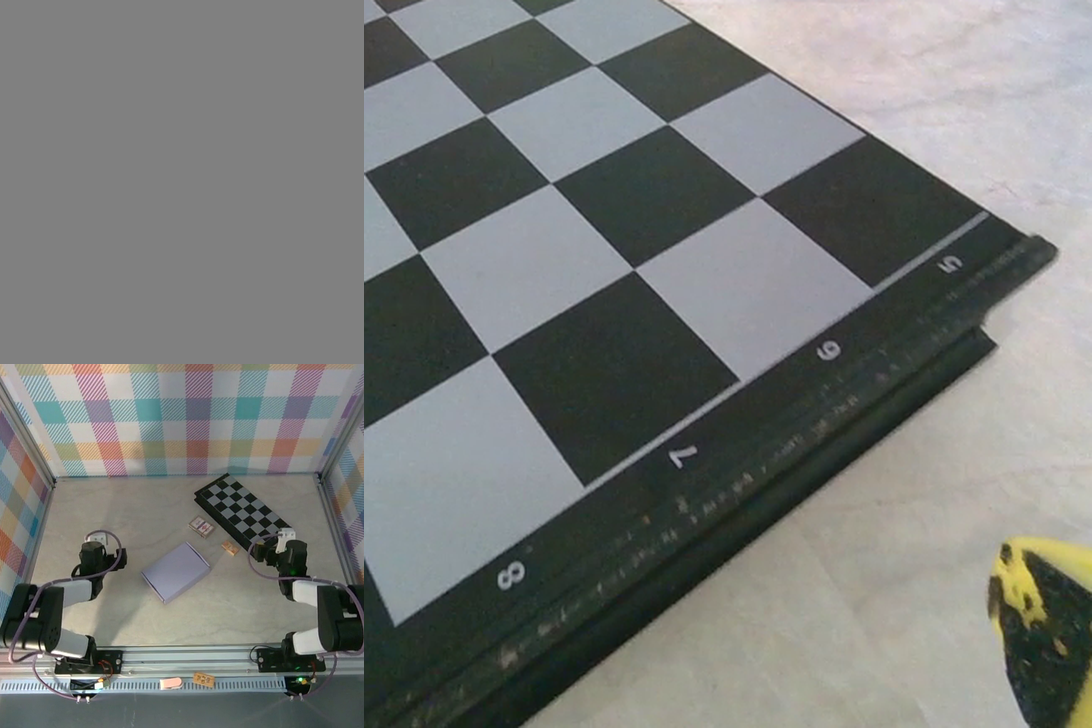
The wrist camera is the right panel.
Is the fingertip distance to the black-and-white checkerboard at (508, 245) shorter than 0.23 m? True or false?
true
